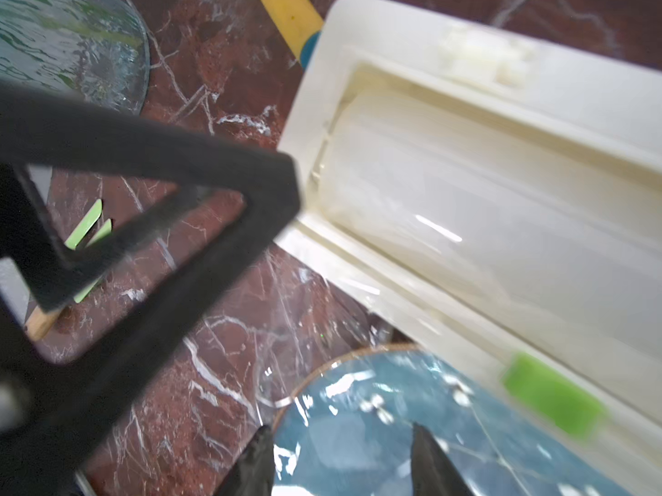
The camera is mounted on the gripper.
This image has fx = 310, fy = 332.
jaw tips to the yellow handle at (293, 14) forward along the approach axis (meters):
0.161
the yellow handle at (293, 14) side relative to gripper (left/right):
left
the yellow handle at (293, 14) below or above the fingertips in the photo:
above
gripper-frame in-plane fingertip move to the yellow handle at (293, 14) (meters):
0.029 left, 0.129 up
